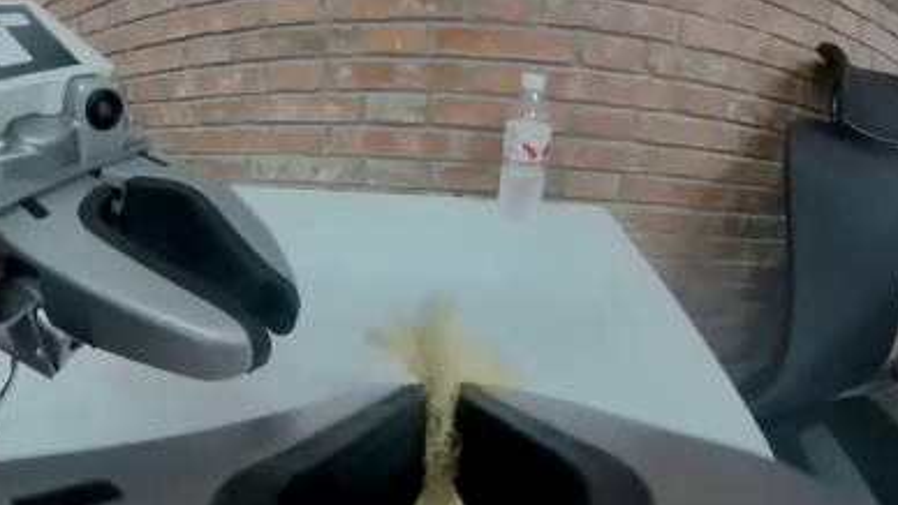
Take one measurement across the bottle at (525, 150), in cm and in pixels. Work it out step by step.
True size ≈ 22.7 cm
Edge pixels: (519, 217), (534, 72)
Size in the image = √((534 - 519)² + (217 - 72)²) = 146 px
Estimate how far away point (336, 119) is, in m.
0.611
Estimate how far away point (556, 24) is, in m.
0.511
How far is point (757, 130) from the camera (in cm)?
53.2
